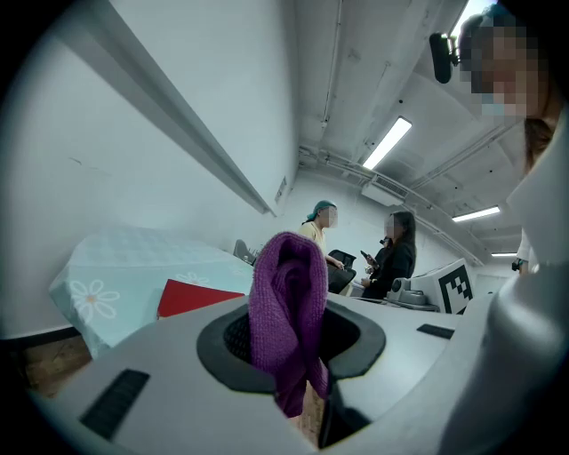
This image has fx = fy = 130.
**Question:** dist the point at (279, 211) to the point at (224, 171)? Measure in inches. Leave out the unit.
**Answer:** 83.1

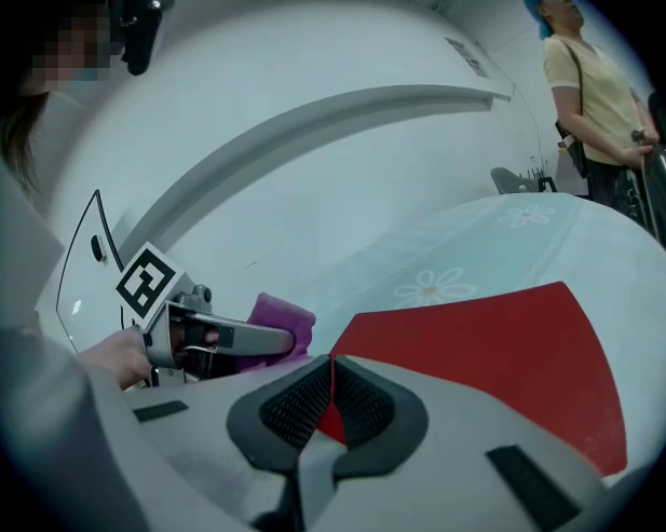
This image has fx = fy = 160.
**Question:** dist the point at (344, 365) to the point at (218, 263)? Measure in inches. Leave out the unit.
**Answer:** 32.8

